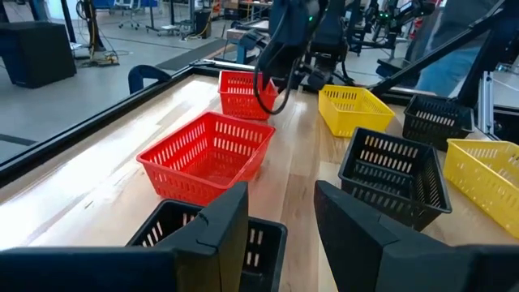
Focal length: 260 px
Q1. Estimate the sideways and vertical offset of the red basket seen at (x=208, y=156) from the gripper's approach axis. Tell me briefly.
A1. Shift 9.2 centimeters to the left and 9.3 centimeters down.

